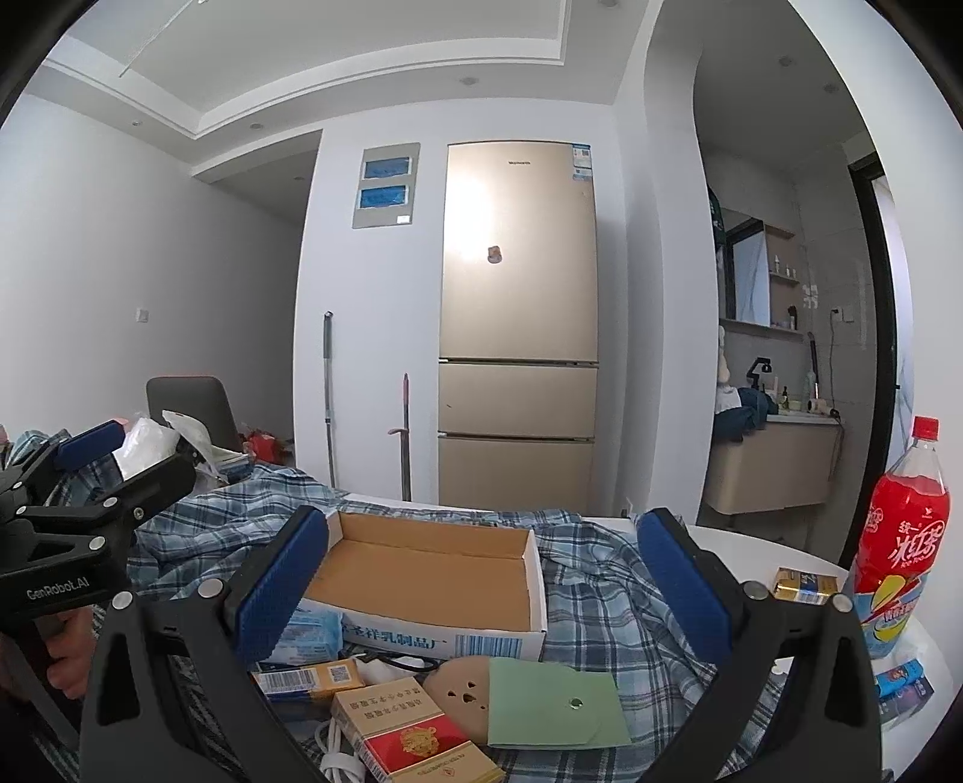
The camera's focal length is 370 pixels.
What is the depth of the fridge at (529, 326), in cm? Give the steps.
Physical span ≈ 51.3 cm
Opposite edges: (440, 324), (597, 328)
Span in the image = √((597 − 440)² + (328 − 324)²) = 157 px
Depth = focal length × physical span ÷ span in the image = 370 × 51.3 ÷ 157 = 120.9 cm
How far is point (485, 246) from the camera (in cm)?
115.0
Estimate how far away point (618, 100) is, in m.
1.37
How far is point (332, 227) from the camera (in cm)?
171.2
